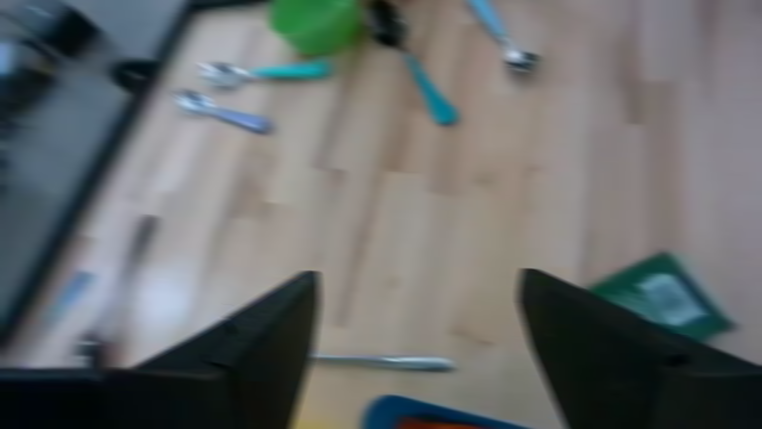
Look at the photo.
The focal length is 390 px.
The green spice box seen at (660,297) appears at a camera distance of 244 millimetres.
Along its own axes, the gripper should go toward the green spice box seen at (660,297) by 165 millimetres right and 75 millimetres down.
